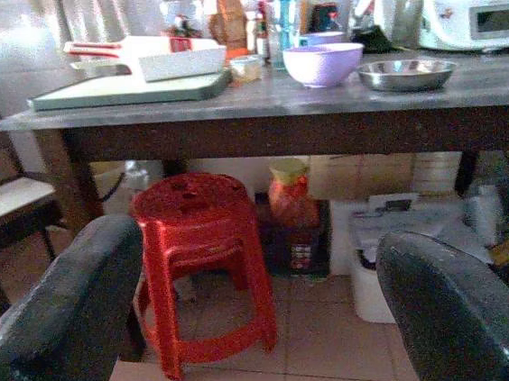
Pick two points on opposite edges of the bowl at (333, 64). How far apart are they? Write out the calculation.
Physical span ≈ 12.4 cm
Edge pixels: (286, 68), (359, 62)
Span in the image = √((359 − 286)² + (68 − 62)²) = 73 px
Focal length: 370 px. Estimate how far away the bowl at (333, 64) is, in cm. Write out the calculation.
Depth = focal length × physical span / span in the image = 370 × 12.4 / 73 = 62.8 cm
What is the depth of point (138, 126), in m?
0.662
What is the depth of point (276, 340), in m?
1.069
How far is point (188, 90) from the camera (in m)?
0.648
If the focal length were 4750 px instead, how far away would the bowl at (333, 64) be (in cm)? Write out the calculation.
Depth = focal length × physical span / span in the image = 4750 × 12.4 / 73 = 806.8 cm
